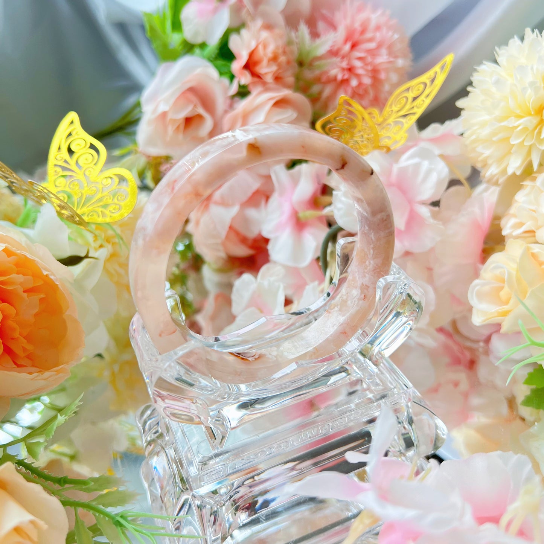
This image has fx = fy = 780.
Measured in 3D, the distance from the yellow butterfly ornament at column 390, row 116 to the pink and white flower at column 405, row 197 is 0.030 m.
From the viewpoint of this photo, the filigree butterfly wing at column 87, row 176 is 0.254 m away.
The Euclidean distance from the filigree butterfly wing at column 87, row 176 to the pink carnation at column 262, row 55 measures 0.077 m.
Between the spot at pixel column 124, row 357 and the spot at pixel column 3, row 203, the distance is 0.073 m.
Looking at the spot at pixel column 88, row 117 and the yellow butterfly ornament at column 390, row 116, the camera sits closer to the yellow butterfly ornament at column 390, row 116.
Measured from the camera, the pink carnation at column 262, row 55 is 0.277 m away.
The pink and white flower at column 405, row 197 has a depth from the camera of 0.250 m.
